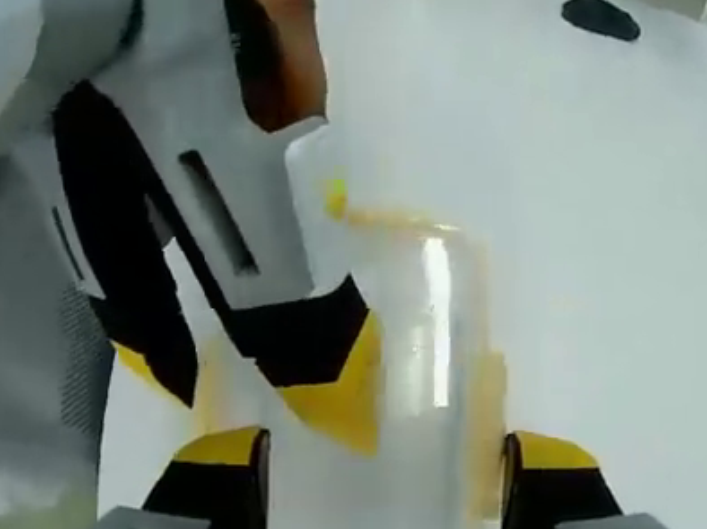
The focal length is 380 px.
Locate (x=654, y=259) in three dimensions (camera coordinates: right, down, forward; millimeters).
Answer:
(205, -1, 199)

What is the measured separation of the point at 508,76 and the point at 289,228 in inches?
12.42

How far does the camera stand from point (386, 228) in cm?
24.2

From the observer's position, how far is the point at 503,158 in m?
0.252

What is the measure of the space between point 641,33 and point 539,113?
27.8 centimetres

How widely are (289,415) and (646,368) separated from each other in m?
0.217

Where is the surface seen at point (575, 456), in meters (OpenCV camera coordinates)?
(0.056, 0.051, 0.076)

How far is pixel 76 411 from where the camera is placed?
0.219 m

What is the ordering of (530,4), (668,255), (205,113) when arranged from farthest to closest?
(530,4)
(668,255)
(205,113)

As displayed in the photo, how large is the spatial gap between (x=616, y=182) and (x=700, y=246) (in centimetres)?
8.8

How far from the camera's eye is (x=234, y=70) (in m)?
0.053

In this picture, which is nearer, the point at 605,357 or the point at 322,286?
the point at 322,286

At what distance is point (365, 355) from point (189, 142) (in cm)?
6.2

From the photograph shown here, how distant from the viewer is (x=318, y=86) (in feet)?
0.262

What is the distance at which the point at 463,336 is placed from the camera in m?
0.205

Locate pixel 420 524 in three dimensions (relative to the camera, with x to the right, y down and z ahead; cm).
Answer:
(3.3, 14.0, 16.5)

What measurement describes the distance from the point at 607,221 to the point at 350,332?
8.83 inches

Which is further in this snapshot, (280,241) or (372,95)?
(372,95)

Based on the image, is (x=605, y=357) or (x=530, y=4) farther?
(x=530, y=4)

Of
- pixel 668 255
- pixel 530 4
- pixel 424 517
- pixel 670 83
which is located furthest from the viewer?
pixel 530 4

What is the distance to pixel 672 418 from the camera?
155mm

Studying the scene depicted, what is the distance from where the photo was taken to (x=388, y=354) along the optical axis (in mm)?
209

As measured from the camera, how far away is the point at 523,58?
11.80 inches
